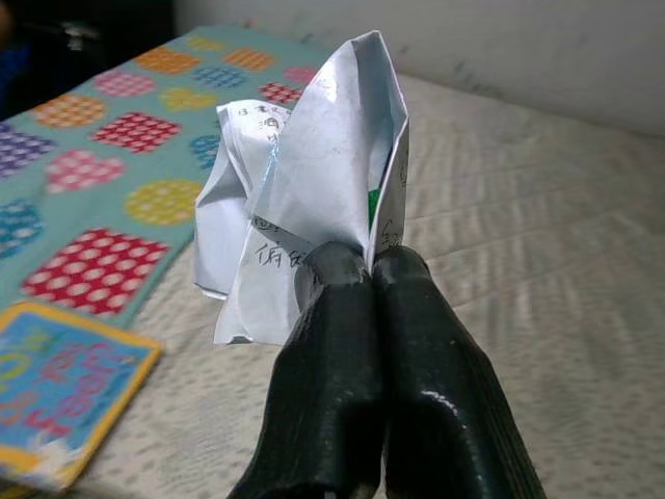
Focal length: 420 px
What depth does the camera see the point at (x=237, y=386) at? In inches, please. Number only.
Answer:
18.5
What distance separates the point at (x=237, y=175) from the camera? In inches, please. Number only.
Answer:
5.3
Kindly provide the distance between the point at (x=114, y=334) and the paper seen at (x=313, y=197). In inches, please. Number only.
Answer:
18.4
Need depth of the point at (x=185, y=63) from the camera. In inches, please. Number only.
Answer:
43.6
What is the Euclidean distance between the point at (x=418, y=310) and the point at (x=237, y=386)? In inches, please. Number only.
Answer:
17.4
